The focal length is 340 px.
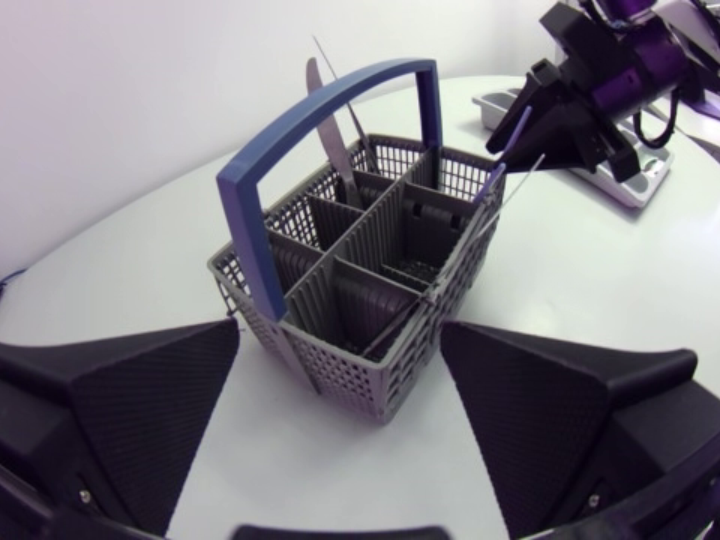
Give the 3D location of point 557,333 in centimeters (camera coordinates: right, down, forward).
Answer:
(18.9, 6.4, 28.4)

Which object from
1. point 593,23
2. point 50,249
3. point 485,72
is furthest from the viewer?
point 485,72

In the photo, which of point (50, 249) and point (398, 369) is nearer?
point (398, 369)

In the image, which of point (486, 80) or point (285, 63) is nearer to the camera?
point (285, 63)

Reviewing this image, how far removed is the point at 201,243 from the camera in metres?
0.430

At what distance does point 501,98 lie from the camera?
22.11 inches

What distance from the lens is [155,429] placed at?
0.188 feet

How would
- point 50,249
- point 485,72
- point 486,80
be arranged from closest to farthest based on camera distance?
point 50,249, point 486,80, point 485,72

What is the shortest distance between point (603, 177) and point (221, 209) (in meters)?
0.578

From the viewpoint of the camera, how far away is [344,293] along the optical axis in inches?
9.31

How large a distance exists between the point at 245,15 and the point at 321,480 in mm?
696

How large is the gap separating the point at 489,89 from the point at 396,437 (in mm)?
811

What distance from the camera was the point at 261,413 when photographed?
0.879ft

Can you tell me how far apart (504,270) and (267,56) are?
56.9 cm

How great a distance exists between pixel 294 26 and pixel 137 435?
0.707 m

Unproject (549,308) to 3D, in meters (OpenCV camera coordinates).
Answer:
(0.192, 0.041, 0.305)

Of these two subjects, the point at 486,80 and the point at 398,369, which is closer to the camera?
the point at 398,369

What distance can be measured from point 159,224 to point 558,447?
56.8 centimetres

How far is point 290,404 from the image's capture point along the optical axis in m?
0.273

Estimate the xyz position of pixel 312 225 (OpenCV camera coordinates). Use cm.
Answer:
(-4.3, -4.1, 30.9)

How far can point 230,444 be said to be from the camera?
9.79 inches

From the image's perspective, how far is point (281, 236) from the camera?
0.823ft

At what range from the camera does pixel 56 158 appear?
1.331 feet
